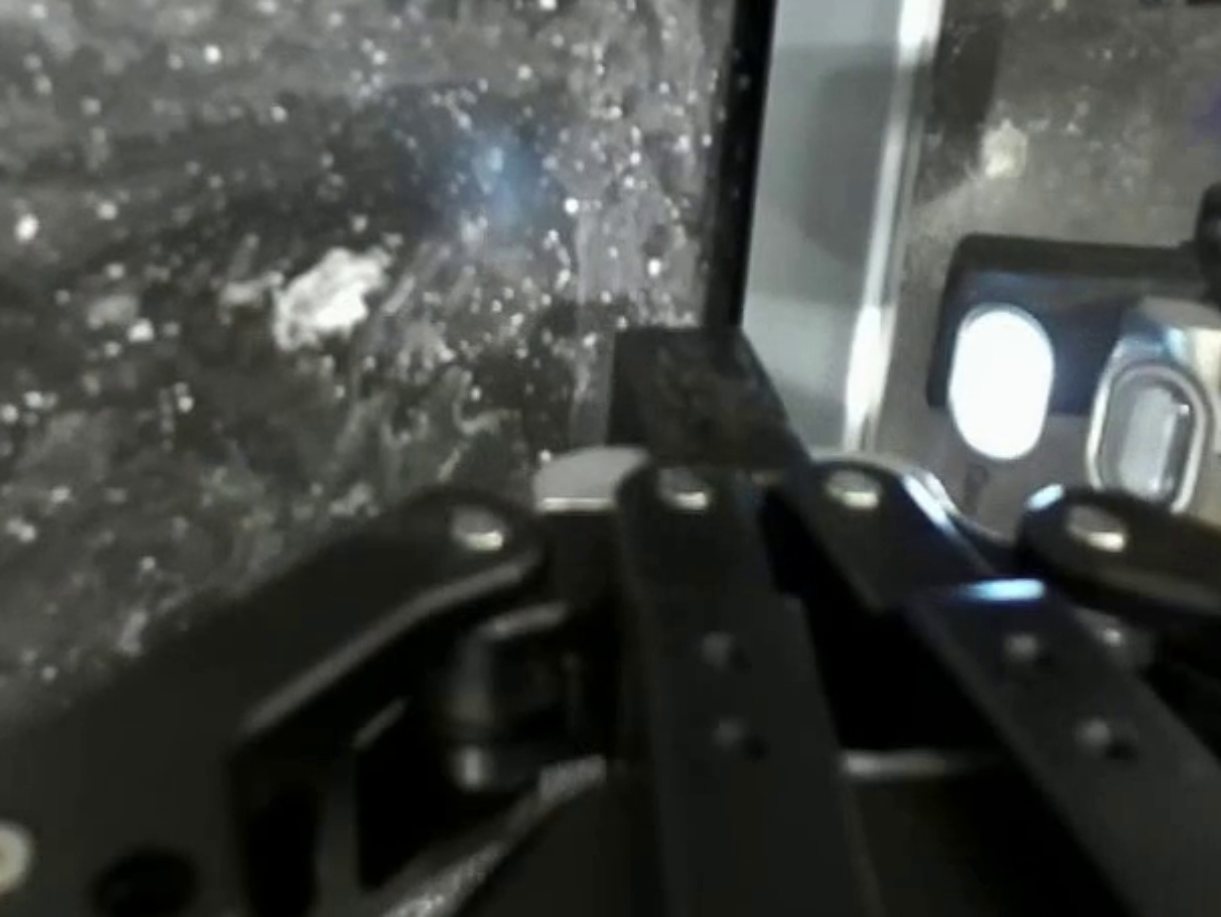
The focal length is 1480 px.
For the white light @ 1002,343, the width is 0.4 inches.
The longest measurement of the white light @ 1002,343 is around 0.7 inches.
